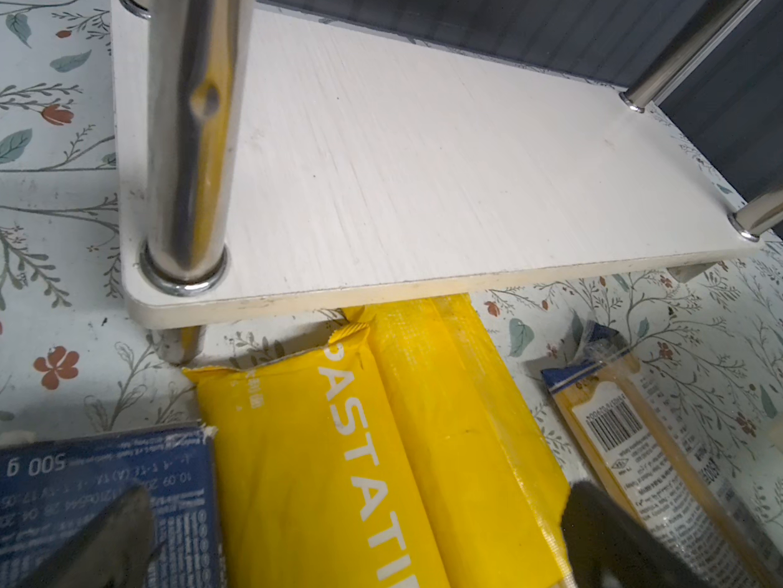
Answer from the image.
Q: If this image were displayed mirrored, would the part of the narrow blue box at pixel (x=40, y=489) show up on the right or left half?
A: right
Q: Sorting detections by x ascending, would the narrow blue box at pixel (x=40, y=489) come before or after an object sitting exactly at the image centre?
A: before
